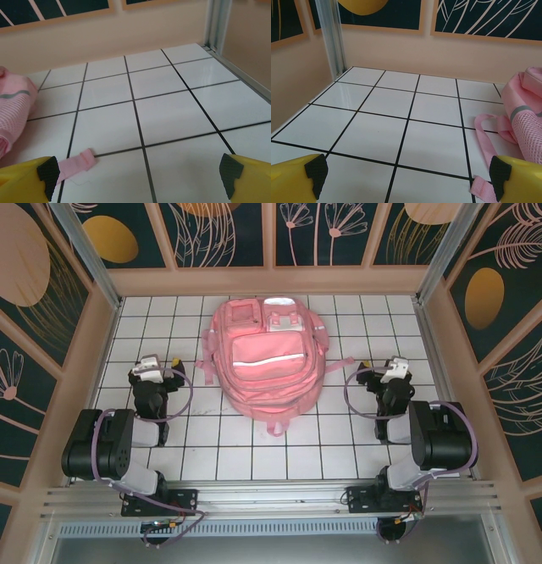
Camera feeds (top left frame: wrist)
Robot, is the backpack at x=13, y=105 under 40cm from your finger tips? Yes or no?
Yes.
